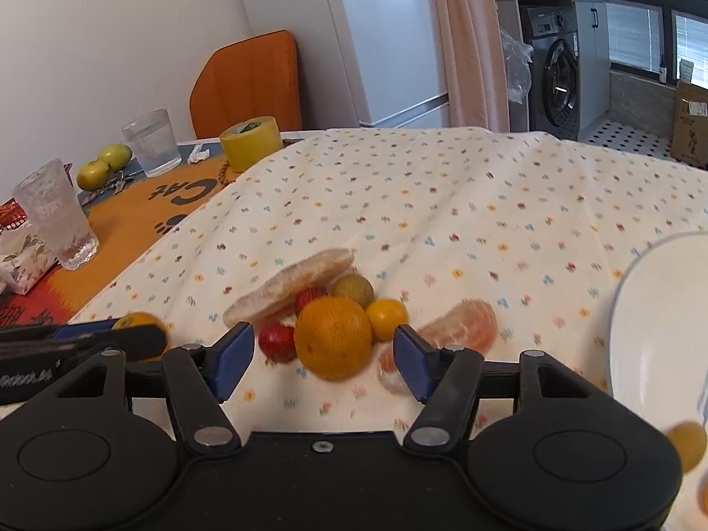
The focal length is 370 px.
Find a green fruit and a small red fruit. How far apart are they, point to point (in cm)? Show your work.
Green fruit: at (352, 286), depth ≈ 22.0 cm
Small red fruit: at (275, 338), depth ≈ 20.5 cm
Gap in the image plane ≈ 5.3 cm
Depth gap = 22.0 - 20.5 = 1.5 cm
Total distance = sqrt(gap in the image plane^2 + depth gap^2) = sqrt(5.3^2 + 1.5^2) = 5.5 cm
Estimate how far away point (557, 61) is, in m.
1.29
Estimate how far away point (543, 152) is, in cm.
33.6
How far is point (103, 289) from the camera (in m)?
0.32
